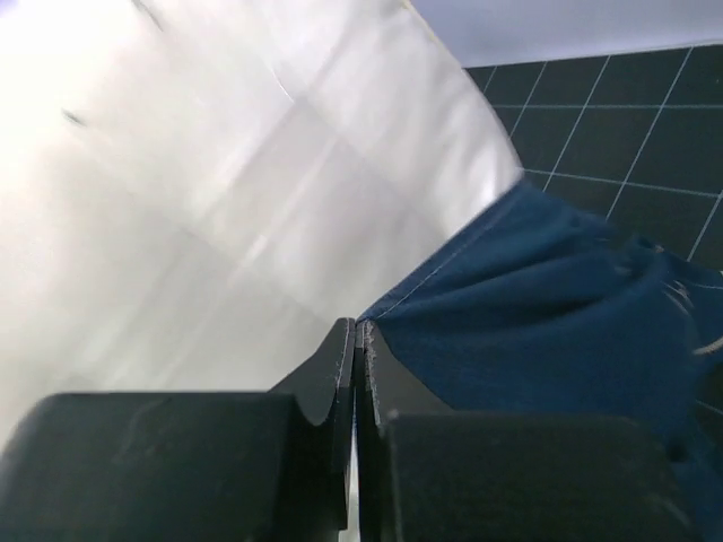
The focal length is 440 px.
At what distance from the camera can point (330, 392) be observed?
82mm

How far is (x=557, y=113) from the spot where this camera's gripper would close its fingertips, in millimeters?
650

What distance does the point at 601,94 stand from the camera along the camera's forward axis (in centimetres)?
62.4

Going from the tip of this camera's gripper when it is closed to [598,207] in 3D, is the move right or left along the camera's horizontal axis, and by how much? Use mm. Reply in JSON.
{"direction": "right", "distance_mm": 309}

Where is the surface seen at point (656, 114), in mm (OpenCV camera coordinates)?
(374, -199, 558)

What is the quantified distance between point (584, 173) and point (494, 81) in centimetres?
28.4

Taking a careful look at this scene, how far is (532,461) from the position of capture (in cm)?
3.1

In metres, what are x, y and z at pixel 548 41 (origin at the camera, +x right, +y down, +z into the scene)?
(0.295, -0.365, 0.697)

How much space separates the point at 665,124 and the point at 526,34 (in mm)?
278

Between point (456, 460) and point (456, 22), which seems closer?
point (456, 460)

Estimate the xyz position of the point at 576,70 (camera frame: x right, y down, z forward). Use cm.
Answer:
(32.6, -30.5, 66.8)

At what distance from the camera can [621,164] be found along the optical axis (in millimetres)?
569

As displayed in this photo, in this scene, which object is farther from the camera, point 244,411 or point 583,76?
point 583,76

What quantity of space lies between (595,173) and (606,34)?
214mm

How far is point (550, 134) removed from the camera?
0.663 m

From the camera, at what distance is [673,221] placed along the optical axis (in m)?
0.503

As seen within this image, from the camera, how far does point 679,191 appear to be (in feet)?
1.670

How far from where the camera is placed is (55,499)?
29 mm

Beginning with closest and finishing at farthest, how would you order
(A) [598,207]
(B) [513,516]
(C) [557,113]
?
(B) [513,516] < (A) [598,207] < (C) [557,113]

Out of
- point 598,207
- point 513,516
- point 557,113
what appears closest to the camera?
point 513,516

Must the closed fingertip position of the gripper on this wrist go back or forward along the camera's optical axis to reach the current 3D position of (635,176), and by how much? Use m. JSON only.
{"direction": "forward", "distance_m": 0.402}

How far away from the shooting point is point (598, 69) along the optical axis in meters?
0.641

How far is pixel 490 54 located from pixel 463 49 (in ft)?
0.184

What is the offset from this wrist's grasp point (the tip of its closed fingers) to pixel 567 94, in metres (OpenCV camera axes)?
(0.313, -0.285, 0.516)

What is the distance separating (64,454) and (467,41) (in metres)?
0.904

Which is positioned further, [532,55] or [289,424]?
[532,55]

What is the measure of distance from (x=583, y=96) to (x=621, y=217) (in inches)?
8.41
